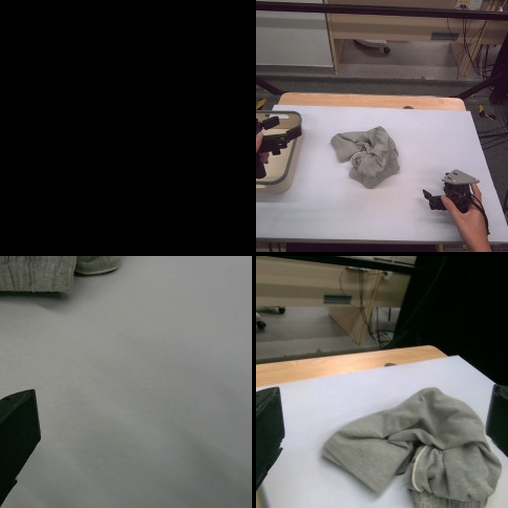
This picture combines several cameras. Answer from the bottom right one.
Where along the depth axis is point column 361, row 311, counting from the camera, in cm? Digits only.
173.4
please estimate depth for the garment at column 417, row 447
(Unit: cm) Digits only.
35.6
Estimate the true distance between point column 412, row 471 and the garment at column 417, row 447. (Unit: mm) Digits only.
56
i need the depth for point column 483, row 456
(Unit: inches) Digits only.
12.3
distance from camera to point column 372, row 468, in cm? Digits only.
31.3
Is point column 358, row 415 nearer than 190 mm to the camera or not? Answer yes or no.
No.
